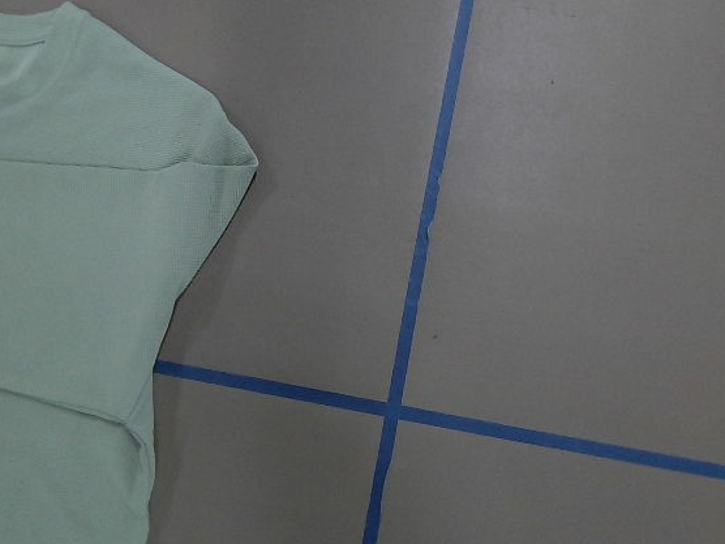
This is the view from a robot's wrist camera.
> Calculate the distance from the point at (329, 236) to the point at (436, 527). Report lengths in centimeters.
roughly 21.8 centimeters
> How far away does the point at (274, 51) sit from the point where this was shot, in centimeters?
47.3 centimeters or so.
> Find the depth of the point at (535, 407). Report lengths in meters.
Depth: 0.427 meters.
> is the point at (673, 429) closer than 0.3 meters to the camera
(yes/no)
No.
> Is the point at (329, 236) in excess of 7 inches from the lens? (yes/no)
Yes.
